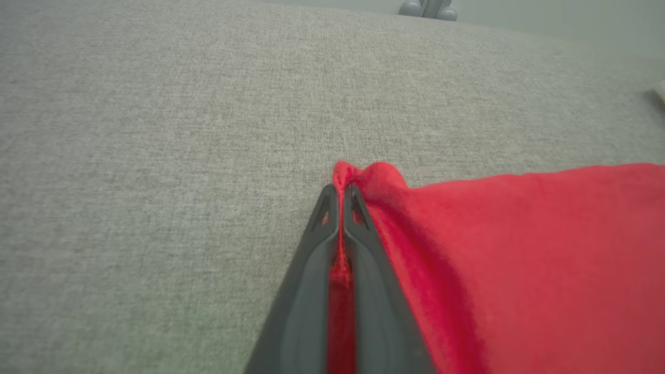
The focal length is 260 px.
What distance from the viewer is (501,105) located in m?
0.141

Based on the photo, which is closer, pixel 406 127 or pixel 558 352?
pixel 558 352

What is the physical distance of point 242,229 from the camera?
0.092 m

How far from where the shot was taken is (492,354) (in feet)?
0.262

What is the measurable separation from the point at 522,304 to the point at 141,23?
23.9cm

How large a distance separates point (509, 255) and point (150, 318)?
0.128m

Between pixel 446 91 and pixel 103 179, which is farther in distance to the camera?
pixel 446 91

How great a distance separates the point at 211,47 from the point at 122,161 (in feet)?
0.261

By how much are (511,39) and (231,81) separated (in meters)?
0.206

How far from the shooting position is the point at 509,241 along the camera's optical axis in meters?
0.100

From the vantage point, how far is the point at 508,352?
8.0 cm

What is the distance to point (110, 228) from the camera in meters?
0.087

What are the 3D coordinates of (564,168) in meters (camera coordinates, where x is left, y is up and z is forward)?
(-0.117, 0.005, 0.123)

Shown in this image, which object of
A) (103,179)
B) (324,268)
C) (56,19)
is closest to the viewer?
(324,268)

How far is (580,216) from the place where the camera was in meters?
0.109

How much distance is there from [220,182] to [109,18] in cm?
14.6

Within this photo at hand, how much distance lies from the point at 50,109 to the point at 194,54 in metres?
0.071

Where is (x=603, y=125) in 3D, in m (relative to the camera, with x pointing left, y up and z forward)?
(-0.166, 0.032, 0.146)

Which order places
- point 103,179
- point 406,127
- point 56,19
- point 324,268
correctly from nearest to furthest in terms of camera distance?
point 324,268 → point 103,179 → point 406,127 → point 56,19

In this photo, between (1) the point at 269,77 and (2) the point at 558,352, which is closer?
(2) the point at 558,352

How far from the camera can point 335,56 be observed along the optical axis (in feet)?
0.479

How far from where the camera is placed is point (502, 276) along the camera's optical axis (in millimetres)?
92

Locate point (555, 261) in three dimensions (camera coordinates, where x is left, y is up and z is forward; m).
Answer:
(-0.090, -0.033, 0.098)
